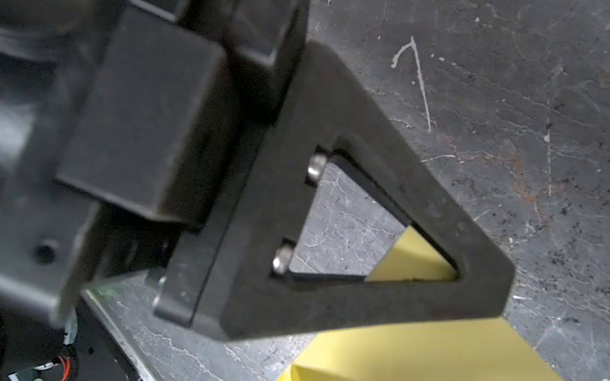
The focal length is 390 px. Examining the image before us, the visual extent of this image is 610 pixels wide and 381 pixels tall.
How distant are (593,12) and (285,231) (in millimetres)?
282

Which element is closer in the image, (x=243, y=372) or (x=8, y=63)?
(x=8, y=63)

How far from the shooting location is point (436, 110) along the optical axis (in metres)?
0.28

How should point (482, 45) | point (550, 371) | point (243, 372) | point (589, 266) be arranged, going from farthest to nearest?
point (243, 372) > point (482, 45) > point (589, 266) > point (550, 371)

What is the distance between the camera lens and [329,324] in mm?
93

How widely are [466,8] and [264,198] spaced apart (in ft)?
0.86

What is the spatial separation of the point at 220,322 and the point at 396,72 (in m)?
0.25

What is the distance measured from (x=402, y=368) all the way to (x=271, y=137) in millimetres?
70

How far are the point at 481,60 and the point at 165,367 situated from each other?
34.2 centimetres

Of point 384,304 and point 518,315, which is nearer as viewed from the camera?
point 384,304

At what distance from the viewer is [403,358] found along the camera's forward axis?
0.349ft

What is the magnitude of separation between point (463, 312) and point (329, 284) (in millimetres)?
39

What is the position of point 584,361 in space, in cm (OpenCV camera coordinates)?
(17.9, 10.2, 22.9)

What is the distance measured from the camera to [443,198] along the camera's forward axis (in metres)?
0.10

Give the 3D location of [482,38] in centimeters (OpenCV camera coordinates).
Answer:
(12.7, -10.0, 27.4)

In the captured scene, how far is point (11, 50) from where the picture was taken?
0.08 m

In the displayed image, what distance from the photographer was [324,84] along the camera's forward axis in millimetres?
91

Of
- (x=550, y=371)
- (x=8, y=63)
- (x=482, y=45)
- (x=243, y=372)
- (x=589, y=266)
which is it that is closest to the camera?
(x=8, y=63)

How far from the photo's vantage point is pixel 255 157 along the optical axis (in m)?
0.09

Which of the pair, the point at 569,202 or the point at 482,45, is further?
the point at 482,45

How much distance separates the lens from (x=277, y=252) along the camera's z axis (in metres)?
0.09

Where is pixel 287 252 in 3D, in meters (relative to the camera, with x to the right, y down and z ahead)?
(-0.004, 0.014, 0.091)

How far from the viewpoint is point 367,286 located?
0.320 ft
